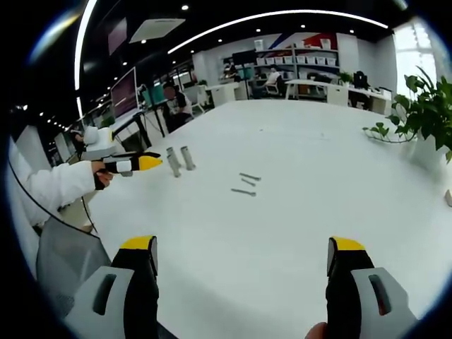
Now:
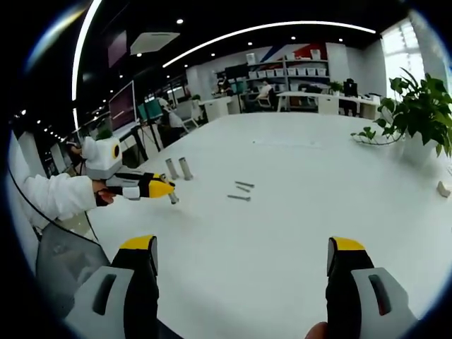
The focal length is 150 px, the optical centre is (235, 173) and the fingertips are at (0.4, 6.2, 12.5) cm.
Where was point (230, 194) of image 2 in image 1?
[235, 187]
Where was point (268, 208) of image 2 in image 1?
[274, 205]
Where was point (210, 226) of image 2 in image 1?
[212, 222]
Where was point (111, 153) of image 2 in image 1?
[109, 138]
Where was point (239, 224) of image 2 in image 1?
[242, 221]
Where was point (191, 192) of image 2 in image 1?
[194, 183]
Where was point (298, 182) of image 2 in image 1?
[307, 177]
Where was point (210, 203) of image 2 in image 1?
[212, 196]
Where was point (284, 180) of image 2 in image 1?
[292, 174]
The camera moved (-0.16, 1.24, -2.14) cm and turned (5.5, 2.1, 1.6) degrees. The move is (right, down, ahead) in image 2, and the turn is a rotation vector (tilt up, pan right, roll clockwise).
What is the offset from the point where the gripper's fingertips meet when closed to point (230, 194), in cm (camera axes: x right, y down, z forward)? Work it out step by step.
Same point in image 1: (235, 187)
Lens distortion: small
Corrected for the turn = (235, 187) rotated by (-5.5, -2.1, -1.6) degrees = (230, 202)
Disparity in y = 202 - 194 = 8 px, too small to triangulate
Depth by eye: about 33.1 cm
Right of the camera = (x - centre x) * depth / focal length = (230 - 235) * 33.1 / 150 = -1.1 cm
Down from the camera = (y - centre y) * depth / focal length = (194 - 173) * 33.1 / 150 = 4.6 cm
Offset = (right, down, depth) - fingertips = (-1.1, 4.6, 33.1) - (0.4, 6.2, 12.5) = (-1.5, -1.6, 20.6) cm
Is that point where the fingertips would close? no
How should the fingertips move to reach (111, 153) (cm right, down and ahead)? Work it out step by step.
Same point in image 1: (109, 138)
Lens distortion: too large to triangulate
Depth by eye: about 19.2 cm
Right of the camera: about -21.3 cm
Down from the camera: about -3.4 cm
Offset = (right, down, depth) - fingertips = (-21.3, -3.4, 19.2) - (0.4, 6.2, 12.5) = (-21.7, -9.6, 6.7) cm
Is that point where the fingertips would close? no
